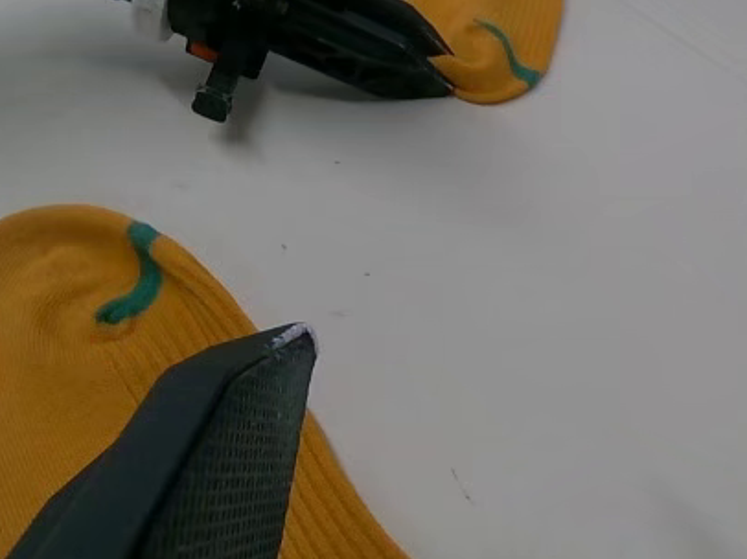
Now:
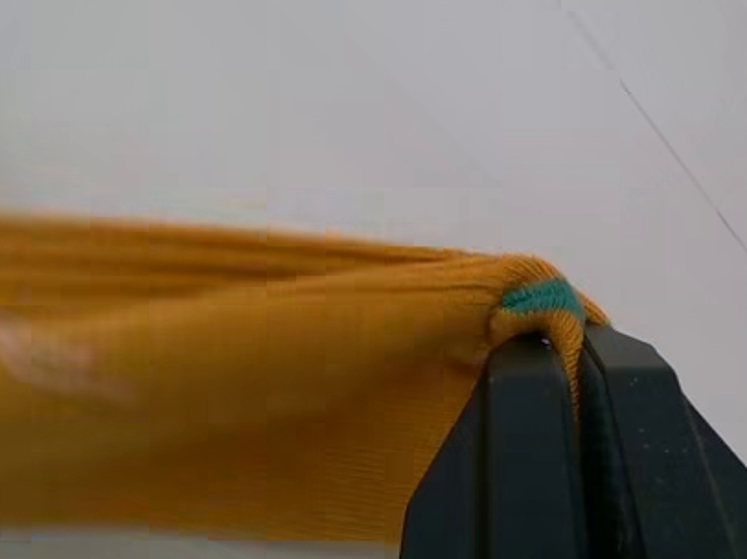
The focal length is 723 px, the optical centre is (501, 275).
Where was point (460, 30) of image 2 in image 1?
[724, 133]
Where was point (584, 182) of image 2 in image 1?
out of view
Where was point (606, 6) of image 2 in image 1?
out of view
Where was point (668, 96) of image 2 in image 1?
out of view
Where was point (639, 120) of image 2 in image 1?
out of view
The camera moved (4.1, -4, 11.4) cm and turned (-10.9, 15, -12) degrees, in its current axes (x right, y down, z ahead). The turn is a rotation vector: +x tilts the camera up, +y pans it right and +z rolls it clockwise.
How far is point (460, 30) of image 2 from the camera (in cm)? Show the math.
Match in image 1: (724, 133)
Lens distortion: small
Without the rotation = (724, 133) rotated by (10.9, -15, 12) degrees = (574, 25)
Shift in x = 574 - 460 = 114 px
Pixels from centre = 574 - 501 = 73 px
Depth = (focal length * move right - pixels from centre * move ahead) / shift = (723 * 4.1 - 73 * 11.4) / 114 = (2964.3 - 832.2) / 114 = 2132.1 / 114 = 18.7 cm
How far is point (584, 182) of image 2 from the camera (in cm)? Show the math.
Match in image 1: out of view, so can't triangulate
Depth by eye ≈ 17.4 cm
